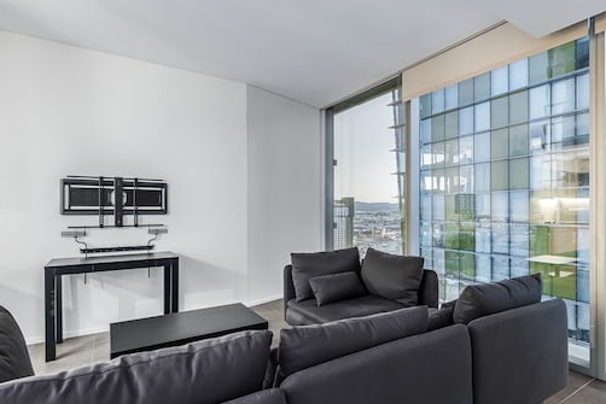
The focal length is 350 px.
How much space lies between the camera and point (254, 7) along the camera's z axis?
8.54 ft

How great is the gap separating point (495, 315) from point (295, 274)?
5.53 ft

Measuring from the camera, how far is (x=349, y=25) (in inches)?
110

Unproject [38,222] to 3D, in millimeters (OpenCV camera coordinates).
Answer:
(-2368, 188, 3247)

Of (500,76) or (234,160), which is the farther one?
(234,160)

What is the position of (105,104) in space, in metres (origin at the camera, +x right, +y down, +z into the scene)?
(-1.92, -0.95, 3.52)

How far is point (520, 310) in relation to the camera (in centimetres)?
171

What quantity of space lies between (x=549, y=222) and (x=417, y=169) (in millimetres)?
1412

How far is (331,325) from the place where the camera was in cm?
134

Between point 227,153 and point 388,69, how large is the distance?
202cm

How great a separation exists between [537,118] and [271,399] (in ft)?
9.76

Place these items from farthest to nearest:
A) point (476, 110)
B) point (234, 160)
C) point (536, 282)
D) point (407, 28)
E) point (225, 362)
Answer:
1. point (234, 160)
2. point (476, 110)
3. point (407, 28)
4. point (536, 282)
5. point (225, 362)

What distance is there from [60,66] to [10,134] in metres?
0.75

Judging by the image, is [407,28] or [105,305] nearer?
[407,28]

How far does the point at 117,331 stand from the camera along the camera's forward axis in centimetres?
235

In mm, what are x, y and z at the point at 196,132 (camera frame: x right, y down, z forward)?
(-1180, -778, 3959)

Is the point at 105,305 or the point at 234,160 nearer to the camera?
the point at 105,305

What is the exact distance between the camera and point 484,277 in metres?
3.21

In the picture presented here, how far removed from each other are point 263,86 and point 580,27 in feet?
10.2

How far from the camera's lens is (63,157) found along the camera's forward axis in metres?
3.35

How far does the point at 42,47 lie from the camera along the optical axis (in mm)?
3284

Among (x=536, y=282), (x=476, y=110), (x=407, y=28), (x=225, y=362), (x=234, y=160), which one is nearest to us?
(x=225, y=362)

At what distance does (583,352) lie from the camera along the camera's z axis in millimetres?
2433
